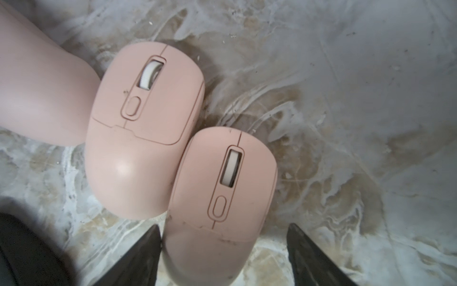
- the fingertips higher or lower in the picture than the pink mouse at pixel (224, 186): lower
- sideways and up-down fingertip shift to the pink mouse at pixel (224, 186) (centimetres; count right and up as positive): 0, 3
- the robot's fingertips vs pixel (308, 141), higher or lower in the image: lower
